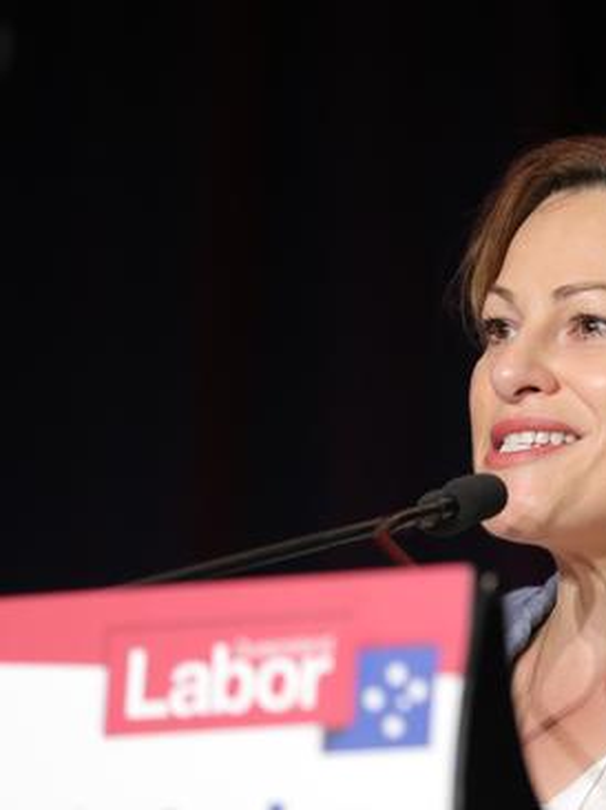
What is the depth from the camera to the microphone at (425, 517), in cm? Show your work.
Edge pixels: (132, 584), (489, 474)
Real size parallel to the image plane ≈ 19.1 cm
Size in pixels = √((489 - 132)² + (584 - 474)²) = 374 px
Focal length ≈ 8730 px
Distance from the camera = focal length × real size / size in pixels = 8730 × 19.1 / 374 = 445.8 cm
